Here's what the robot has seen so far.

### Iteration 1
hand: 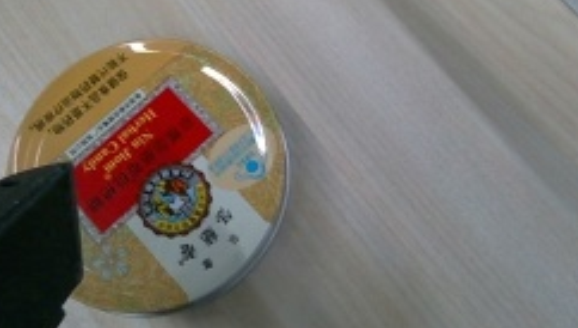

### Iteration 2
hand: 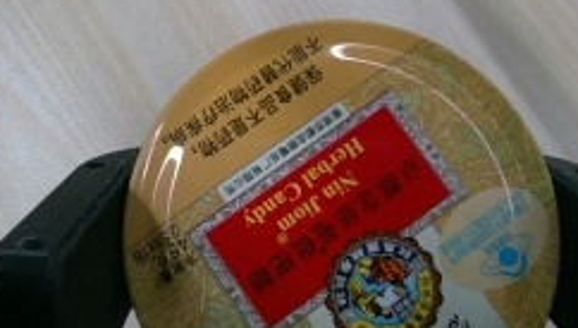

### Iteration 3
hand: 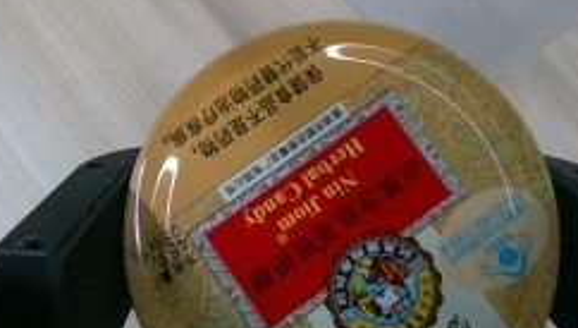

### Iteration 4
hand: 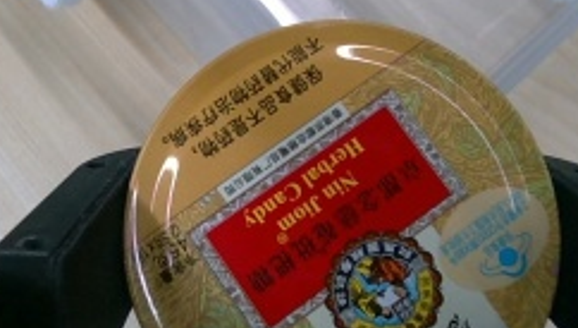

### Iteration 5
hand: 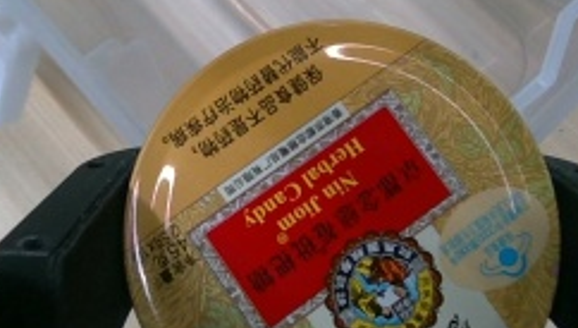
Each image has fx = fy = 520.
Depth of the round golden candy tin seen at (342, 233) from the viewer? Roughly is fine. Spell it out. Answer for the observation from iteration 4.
Seven centimetres.

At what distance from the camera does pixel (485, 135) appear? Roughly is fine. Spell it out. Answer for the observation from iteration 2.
Seven centimetres.

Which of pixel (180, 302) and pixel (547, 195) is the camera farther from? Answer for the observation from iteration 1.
Pixel (547, 195).

